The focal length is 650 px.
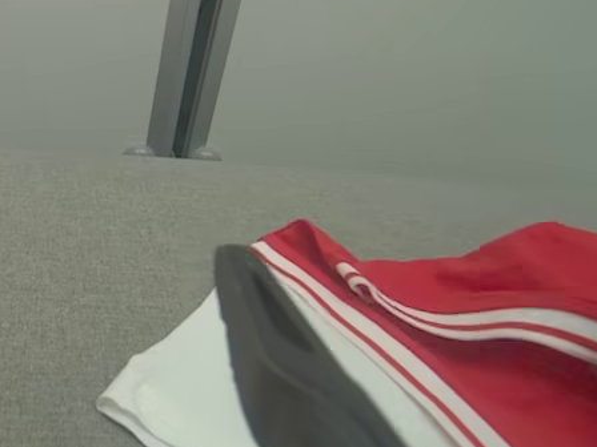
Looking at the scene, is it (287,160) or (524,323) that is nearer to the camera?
(524,323)

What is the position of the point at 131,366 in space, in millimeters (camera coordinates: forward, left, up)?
(232, 59, -53)

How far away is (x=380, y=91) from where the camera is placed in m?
0.756

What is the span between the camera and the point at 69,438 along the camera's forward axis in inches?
7.97

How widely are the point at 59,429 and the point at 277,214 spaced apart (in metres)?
0.202

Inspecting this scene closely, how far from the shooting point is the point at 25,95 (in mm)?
631

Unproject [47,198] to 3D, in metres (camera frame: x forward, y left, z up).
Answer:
(0.332, 0.132, 0.013)

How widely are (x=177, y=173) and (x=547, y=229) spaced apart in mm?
199

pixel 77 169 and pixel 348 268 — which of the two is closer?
pixel 348 268

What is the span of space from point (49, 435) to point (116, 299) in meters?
0.077

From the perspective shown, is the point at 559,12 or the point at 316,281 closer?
the point at 316,281

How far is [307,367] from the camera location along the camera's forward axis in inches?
3.30

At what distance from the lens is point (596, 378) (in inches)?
10.64

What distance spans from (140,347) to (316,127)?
54.0cm

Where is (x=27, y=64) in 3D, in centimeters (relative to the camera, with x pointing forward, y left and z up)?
(61.5, 26.6, 16.3)

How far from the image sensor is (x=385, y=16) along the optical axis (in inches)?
28.02

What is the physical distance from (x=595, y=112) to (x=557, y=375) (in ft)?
2.088

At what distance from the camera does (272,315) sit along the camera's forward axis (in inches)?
3.62

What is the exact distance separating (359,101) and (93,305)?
54.3cm

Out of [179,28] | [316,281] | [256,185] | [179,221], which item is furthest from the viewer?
[179,28]

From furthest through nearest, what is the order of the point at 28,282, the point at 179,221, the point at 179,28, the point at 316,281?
the point at 179,28 → the point at 179,221 → the point at 316,281 → the point at 28,282

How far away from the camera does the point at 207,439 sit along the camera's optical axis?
219 millimetres

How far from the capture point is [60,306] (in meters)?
0.254
